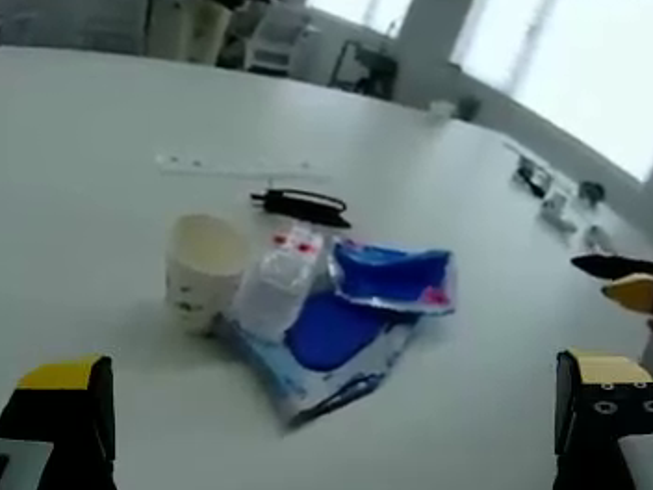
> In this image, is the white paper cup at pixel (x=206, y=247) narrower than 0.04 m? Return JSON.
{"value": false}
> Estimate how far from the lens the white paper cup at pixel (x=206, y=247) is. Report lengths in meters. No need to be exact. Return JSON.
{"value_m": 0.29}
